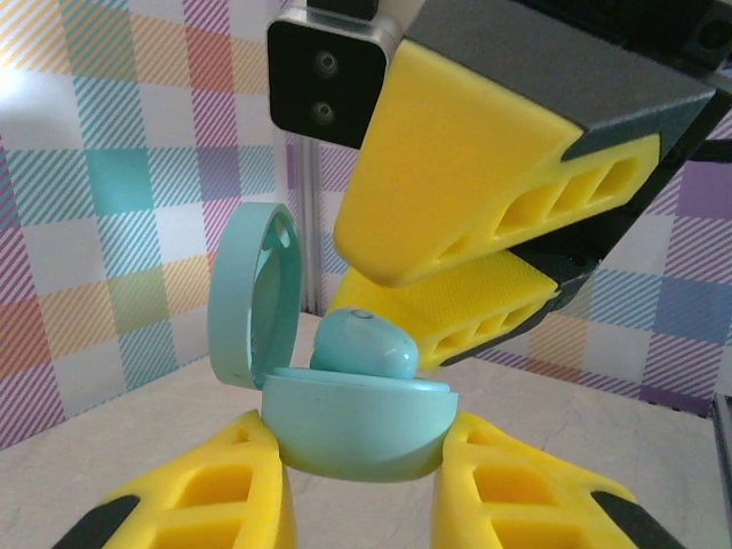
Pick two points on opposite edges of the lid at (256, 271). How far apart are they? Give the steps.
Real span ≈ 3.6 cm
Edges: (245, 387), (264, 203)
Apparent span = √((264 − 245)² + (387 − 203)²) = 185 px
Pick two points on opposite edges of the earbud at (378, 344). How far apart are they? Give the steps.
Real span ≈ 2.1 cm
Edges: (315, 336), (417, 349)
Apparent span = √((417 − 315)² + (349 − 336)²) = 103 px
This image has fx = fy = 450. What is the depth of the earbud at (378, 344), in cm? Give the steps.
Distance = focal length × real span ÷ apparent span = 450 × 2.1 ÷ 103 = 9.2 cm
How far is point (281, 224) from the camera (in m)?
0.10
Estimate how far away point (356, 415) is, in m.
0.07
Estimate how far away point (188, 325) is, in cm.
75.6
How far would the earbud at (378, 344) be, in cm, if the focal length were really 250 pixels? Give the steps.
Distance = focal length × real span ÷ apparent span = 250 × 2.1 ÷ 103 = 5.1 cm
